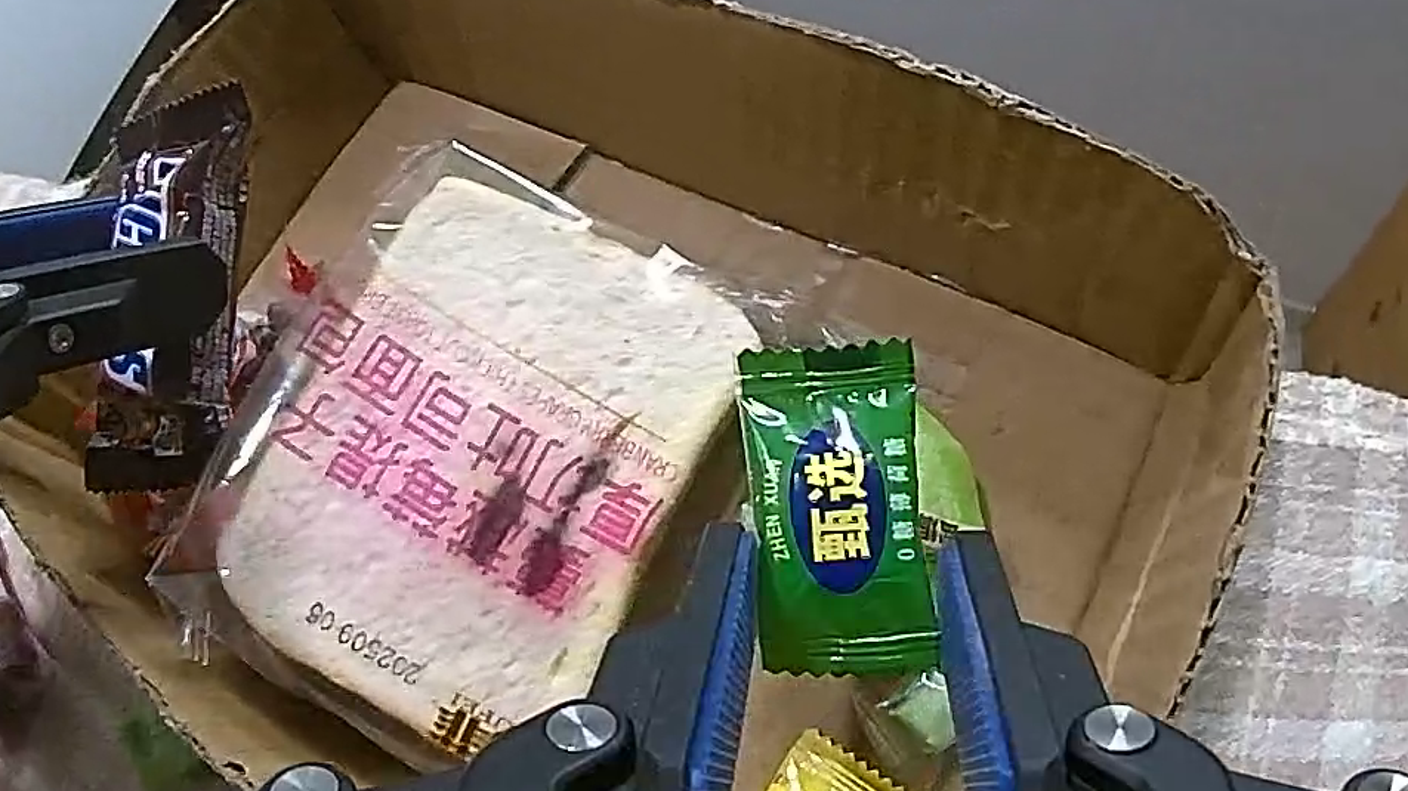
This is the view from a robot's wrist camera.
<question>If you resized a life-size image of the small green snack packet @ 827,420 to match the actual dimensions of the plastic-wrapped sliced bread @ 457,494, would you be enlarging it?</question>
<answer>Yes.</answer>
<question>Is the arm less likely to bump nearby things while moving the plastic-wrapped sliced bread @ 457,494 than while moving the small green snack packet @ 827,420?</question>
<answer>No.</answer>
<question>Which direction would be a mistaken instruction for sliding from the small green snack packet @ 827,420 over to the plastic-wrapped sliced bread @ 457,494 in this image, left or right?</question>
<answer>Right.</answer>
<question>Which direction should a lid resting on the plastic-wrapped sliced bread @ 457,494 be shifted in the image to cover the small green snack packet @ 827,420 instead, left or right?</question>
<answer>Right.</answer>
